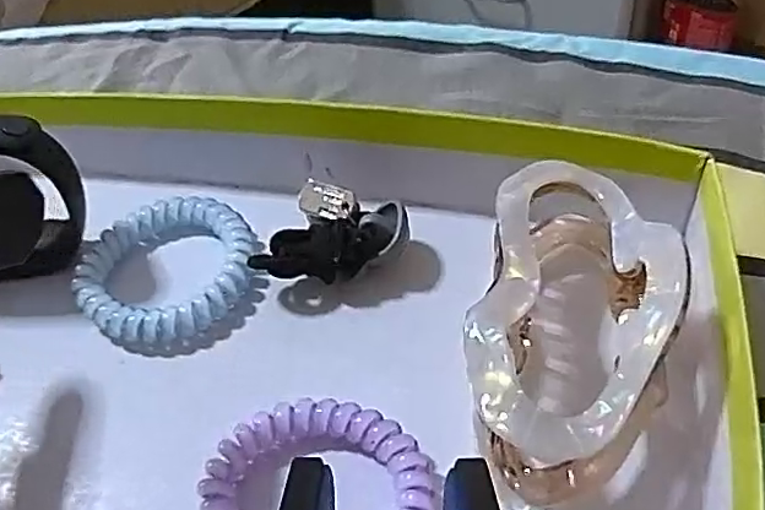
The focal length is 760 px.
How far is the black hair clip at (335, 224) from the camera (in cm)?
21.4
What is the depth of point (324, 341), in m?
0.200
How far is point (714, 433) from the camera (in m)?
0.163
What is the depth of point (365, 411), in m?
0.177
